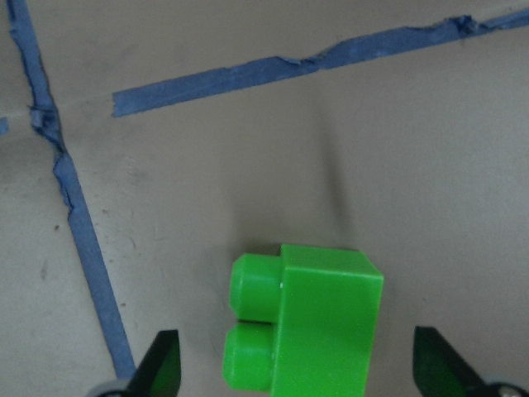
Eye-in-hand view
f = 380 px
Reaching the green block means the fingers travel 0.5 cm to the right, 2.1 cm up and 1.3 cm back.
